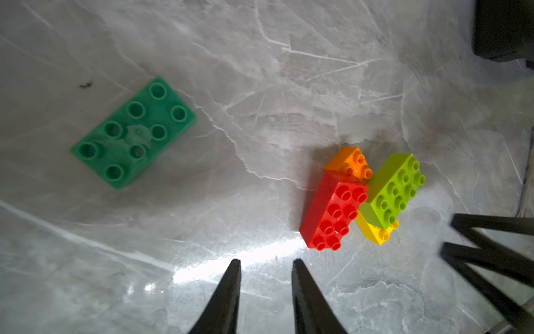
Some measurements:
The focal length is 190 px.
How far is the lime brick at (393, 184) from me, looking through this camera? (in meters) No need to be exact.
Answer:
0.16 m.
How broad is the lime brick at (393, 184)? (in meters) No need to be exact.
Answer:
0.04 m.
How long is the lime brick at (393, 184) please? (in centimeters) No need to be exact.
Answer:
7 cm.
